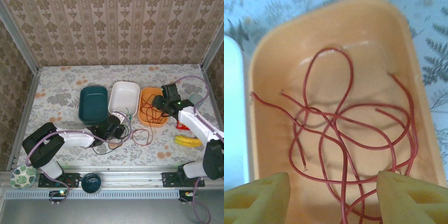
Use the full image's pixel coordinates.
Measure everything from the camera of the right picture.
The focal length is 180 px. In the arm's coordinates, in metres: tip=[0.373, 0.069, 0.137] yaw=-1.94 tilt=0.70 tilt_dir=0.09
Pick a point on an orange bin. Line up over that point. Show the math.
Orange bin: pixel (269, 51)
Spot straight below the gripper: (369, 160)
Gap right in the picture ≈ -0.095 m
Gap up in the picture ≈ 0.122 m
Picture right, in the arm's axes = (cos(yaw), sin(yaw)) = (cos(-1.94), sin(-1.94)) = (-0.361, -0.933)
Picture up, in the arm's axes = (-sin(yaw), cos(yaw)) = (0.933, -0.361)
Move = gap right * picture right + gap up * picture up = -0.095 * (-0.361, -0.933) + 0.122 * (0.933, -0.361) = (0.148, 0.045) m
Target = tip + move = (0.373, 0.069) + (0.148, 0.045) = (0.521, 0.114) m
Distance to move = sqrt(0.148^2 + 0.045^2) = 0.155 m
Lined up before moving (within 0.02 m)? 0.155 >= 0.02, so no
